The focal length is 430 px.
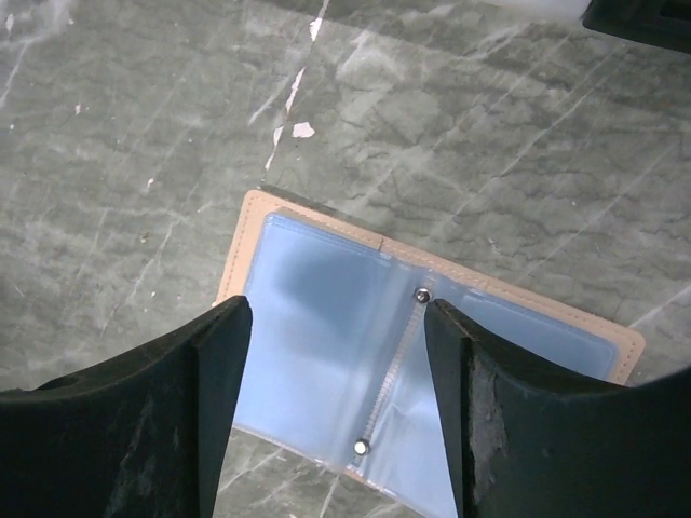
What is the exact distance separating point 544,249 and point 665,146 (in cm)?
5.1

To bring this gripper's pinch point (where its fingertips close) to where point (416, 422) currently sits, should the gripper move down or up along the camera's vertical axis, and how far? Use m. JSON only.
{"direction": "down", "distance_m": 0.052}

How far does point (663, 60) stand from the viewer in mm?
137

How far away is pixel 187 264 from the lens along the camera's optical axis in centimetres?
18.8

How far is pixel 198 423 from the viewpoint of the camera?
10.0 cm

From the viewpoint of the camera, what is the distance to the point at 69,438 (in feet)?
0.18

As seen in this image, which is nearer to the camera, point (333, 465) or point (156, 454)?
point (156, 454)

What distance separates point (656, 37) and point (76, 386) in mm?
158

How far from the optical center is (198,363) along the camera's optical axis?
0.10m

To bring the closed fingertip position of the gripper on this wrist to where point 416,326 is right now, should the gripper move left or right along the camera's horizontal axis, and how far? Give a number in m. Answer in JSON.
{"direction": "right", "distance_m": 0.028}

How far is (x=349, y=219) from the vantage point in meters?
0.17

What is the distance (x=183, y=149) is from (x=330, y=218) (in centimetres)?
7.1

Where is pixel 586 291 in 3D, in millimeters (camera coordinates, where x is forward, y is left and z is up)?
(154, -85, -13)

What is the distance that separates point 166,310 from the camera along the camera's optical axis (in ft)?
0.64

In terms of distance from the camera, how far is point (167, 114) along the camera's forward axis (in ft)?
0.58

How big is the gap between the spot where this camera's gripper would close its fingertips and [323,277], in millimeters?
28

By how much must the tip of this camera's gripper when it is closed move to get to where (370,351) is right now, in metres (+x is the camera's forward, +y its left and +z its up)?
(0.026, -0.010, -0.022)

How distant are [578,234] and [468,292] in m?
0.04

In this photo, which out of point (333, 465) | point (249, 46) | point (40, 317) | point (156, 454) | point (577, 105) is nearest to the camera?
point (156, 454)

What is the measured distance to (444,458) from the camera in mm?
175

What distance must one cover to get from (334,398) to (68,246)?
144 millimetres

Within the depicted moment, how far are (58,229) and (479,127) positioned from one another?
0.19 metres

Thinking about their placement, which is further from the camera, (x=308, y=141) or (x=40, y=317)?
(x=40, y=317)

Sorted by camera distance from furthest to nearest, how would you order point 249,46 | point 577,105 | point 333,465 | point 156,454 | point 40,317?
point 40,317
point 333,465
point 249,46
point 577,105
point 156,454

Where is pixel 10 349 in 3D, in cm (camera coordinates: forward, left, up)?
(21.9, 17.9, -4.9)

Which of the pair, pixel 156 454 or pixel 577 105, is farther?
pixel 577 105

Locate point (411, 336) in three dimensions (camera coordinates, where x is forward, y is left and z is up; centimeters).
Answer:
(17.1, -2.3, -3.2)
